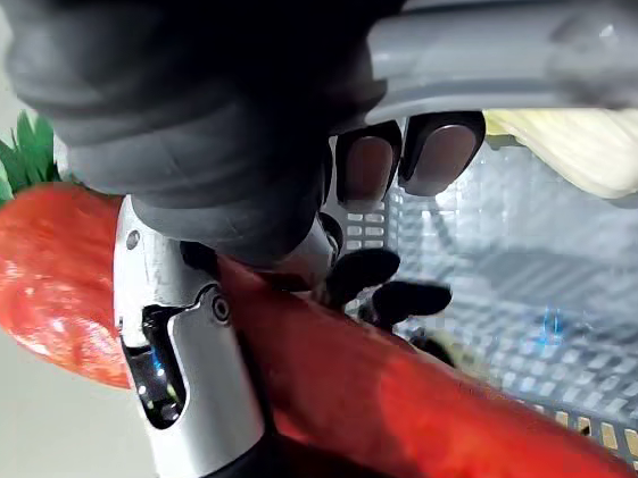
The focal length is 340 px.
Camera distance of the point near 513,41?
2.6in.
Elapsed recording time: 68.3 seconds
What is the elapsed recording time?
The elapsed recording time is 68.3 seconds.
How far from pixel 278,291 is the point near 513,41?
3.9in.
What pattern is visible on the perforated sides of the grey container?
The sides show a grid of small, regularly spaced openings.
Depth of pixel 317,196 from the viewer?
3.4in.
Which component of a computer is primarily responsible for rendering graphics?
The graphics processing unit (GPU)
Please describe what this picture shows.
A robotic hand with black and silver parts is positioned at a long, glossy red object with a green top, above a grey perforated container in which a pale yellow-green item is partly visible.
